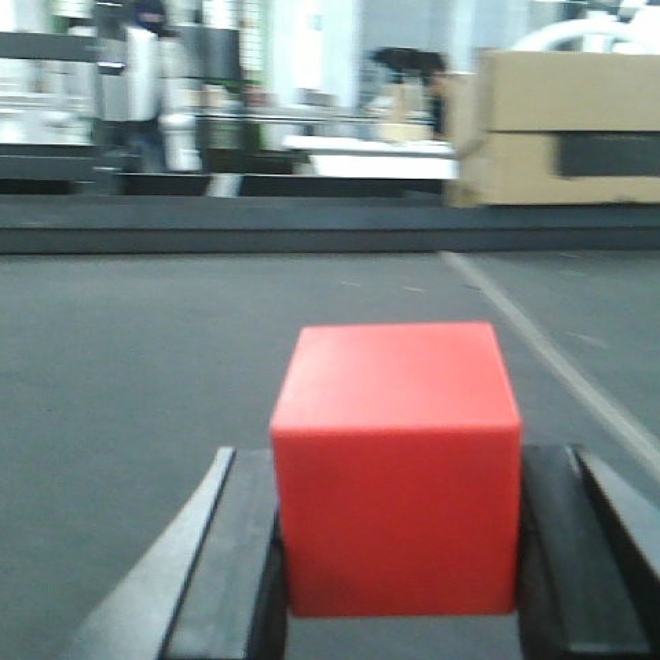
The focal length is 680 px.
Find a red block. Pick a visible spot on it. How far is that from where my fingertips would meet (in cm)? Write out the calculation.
Where the fingertips would meet: at (393, 477), depth ≈ 12.0 cm
Red block: at (398, 425), depth ≈ 9.5 cm
Forward = object depth − fingertip depth = 9.5 − 12.0 = -2.5 cm
Right of the fingertips ≈ 0.1 cm
Down from the fingertips ≈ -1.3 cm
Total distance = √(forward² + right² + down²) = √((-2.5)² + 0.1² + (-1.3)²) = 2.8 cm
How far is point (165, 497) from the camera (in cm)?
50.2
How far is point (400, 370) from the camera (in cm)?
11.0
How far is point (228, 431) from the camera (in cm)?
59.3
